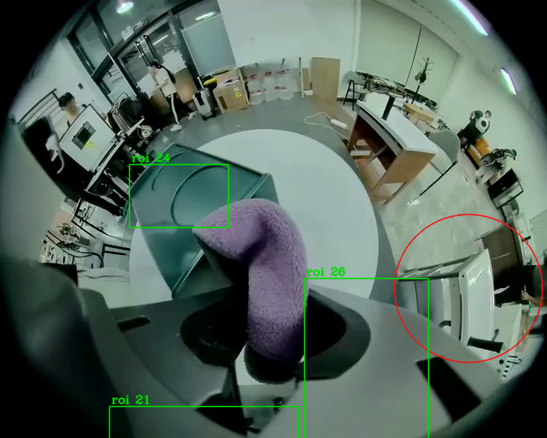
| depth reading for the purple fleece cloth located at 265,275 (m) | 0.073 |
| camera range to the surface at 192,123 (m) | 1.978 |
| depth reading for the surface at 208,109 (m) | 1.740 |
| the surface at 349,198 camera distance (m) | 0.177 |
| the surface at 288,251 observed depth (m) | 0.071 |
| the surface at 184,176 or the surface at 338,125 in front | surface at 184,176 |
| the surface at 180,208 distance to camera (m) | 0.129 |
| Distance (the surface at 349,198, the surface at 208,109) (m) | 2.835 |
